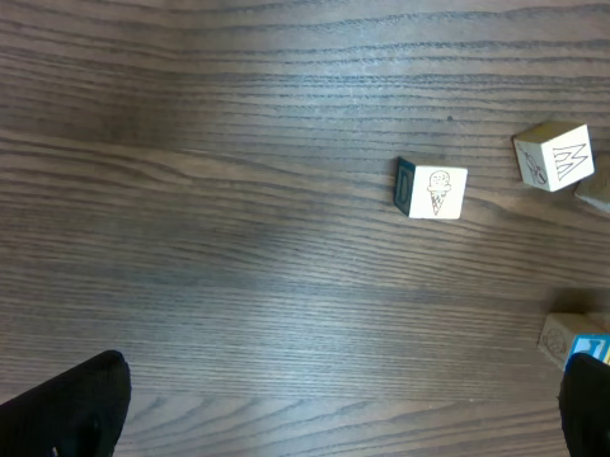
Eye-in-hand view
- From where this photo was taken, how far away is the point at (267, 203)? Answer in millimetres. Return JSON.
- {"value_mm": 244}
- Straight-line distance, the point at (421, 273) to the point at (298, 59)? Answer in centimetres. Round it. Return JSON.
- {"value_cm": 15}
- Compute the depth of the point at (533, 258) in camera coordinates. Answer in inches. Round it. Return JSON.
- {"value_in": 11}
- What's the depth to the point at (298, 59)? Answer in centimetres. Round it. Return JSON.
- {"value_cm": 22}
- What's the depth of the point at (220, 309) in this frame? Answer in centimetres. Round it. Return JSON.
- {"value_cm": 26}
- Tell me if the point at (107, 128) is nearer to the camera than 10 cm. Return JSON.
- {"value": false}
